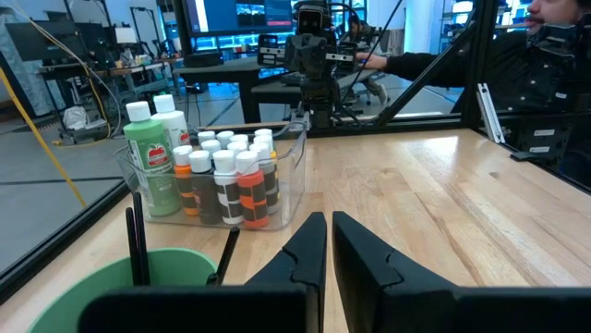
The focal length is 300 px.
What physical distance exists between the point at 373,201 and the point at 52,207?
104.22 inches

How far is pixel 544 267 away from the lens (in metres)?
0.30

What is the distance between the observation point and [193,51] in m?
1.20

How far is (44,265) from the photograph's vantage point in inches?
14.18

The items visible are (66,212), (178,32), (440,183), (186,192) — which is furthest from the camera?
(66,212)

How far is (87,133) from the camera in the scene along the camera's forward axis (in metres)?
3.70

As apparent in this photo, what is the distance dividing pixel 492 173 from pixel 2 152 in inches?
195.23

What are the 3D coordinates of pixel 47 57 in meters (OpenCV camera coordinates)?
(-2.867, -1.280, 3.386)

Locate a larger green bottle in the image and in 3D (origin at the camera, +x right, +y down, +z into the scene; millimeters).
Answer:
[143, 161], at (-210, -11, 405)

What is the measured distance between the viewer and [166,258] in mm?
176

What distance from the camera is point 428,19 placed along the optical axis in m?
4.16

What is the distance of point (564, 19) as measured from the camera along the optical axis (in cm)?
65.0

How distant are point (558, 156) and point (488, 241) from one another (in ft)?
1.86

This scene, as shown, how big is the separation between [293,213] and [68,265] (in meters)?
0.29

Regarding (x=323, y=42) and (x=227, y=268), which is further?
(x=323, y=42)

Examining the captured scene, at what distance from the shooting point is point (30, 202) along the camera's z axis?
2317 millimetres

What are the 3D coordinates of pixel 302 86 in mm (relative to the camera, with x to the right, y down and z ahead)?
(10, -194, 697)

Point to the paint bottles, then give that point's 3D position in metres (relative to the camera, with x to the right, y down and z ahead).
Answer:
[232, 180], at (-0.082, 0.014, 0.375)

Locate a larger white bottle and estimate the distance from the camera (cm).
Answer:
[171,115], 44.5 cm

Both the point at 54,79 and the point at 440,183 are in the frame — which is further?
the point at 54,79
